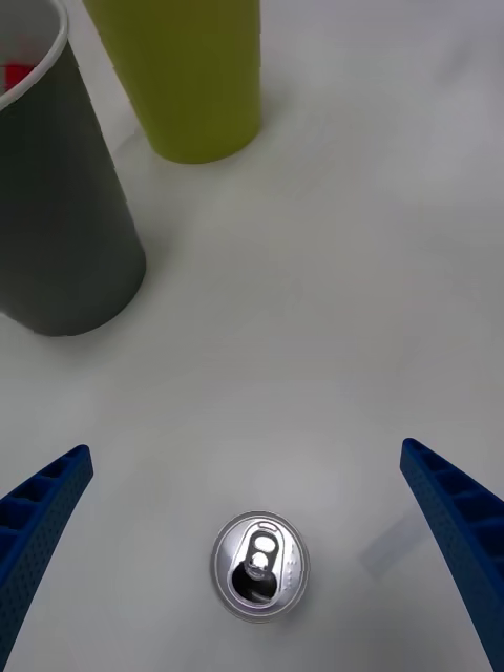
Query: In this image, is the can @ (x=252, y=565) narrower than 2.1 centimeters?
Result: no
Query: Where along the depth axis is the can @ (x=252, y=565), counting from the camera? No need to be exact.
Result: 0.21 meters
